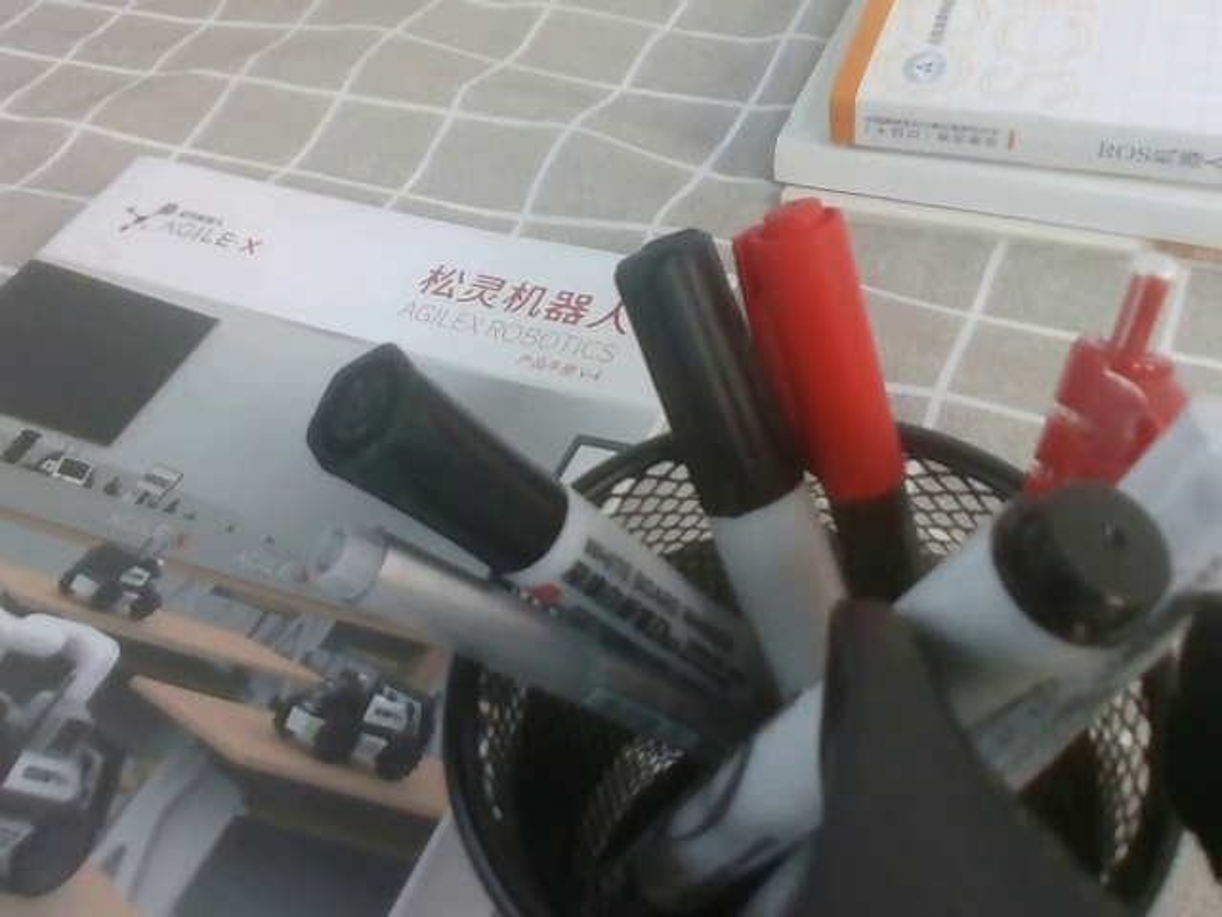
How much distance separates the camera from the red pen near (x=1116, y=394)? 0.134 metres
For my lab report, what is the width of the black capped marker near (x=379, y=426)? 0.014 metres
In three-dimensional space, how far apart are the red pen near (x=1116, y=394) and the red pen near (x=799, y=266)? 0.040 metres
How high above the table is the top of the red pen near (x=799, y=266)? 0.121 metres
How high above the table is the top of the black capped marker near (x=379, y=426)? 0.124 metres
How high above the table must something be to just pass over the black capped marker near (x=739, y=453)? 0.118 metres
